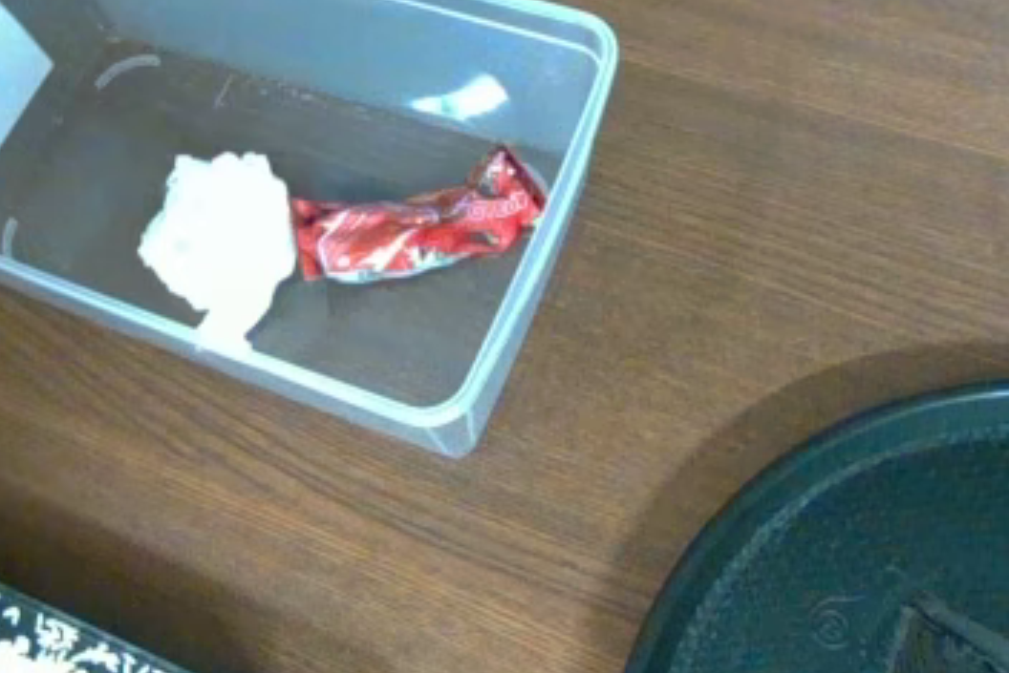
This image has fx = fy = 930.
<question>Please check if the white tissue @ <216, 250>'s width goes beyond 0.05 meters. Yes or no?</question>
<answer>yes</answer>
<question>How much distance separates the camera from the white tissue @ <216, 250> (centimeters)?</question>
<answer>~44.4 centimeters</answer>
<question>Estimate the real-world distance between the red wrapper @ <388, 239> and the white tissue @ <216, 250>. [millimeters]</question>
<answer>~84 millimeters</answer>
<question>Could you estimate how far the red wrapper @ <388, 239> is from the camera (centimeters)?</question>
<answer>~43.2 centimeters</answer>
